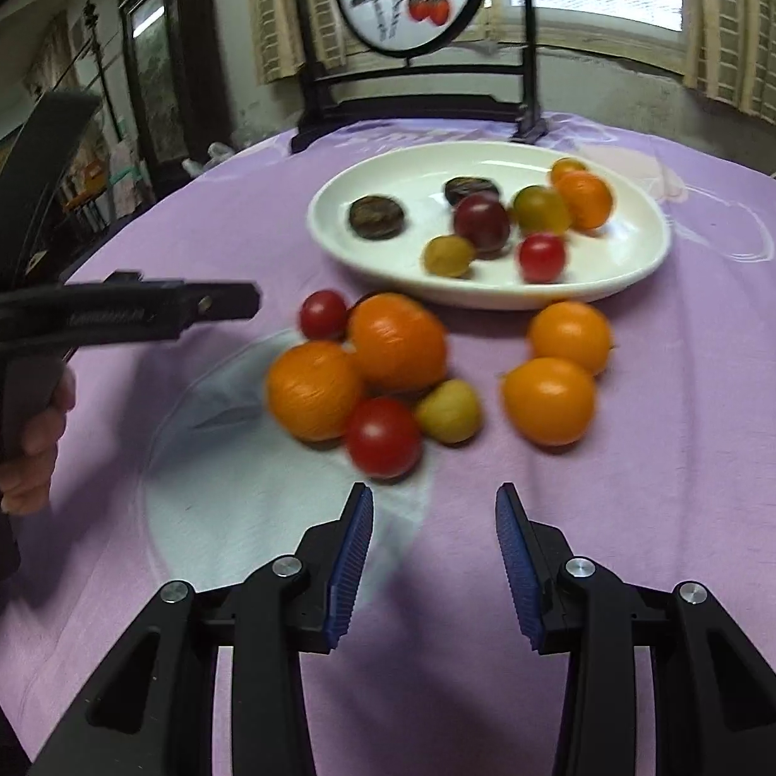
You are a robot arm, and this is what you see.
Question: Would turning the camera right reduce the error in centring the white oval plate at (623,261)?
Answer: yes

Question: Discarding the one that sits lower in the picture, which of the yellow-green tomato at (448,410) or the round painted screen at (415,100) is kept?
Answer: the round painted screen

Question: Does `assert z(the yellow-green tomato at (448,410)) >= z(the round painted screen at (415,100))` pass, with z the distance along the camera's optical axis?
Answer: no

